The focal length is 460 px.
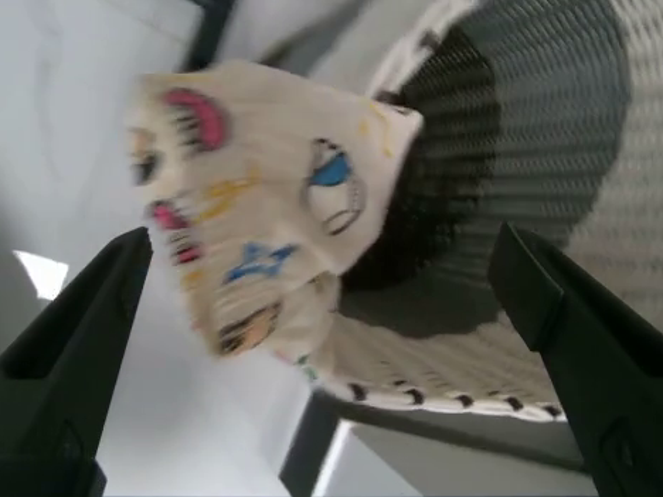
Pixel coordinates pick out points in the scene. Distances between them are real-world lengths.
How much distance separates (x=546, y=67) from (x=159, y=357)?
59.6cm

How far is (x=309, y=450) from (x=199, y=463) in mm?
163

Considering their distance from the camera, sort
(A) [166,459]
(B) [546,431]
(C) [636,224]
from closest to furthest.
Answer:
(C) [636,224], (A) [166,459], (B) [546,431]

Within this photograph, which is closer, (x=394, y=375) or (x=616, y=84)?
(x=394, y=375)

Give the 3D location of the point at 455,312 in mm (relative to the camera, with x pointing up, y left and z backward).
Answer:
(-65, -124, -476)

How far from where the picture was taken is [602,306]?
0.16 meters

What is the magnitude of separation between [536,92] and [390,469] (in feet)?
1.64

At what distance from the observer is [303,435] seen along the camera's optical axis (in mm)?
700

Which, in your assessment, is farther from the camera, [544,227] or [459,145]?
[459,145]

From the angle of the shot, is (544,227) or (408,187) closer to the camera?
(544,227)

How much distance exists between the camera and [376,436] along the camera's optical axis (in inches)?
25.79

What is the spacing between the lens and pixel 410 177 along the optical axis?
72.7cm

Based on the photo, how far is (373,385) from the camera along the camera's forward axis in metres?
0.23

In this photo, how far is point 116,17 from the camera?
0.50 metres

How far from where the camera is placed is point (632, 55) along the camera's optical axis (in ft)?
1.60

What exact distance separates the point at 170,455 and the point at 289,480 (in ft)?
0.61

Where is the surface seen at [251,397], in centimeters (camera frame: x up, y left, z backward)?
(-21.8, 11.8, -66.1)

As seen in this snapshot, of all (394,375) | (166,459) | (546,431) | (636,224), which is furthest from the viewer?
(546,431)

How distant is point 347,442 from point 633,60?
0.56 m

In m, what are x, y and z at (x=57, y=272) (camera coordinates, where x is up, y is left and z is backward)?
(-0.029, 0.328, -0.515)

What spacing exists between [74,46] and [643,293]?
0.61 metres

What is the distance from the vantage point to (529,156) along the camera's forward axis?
607 millimetres

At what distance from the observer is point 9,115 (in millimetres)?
466
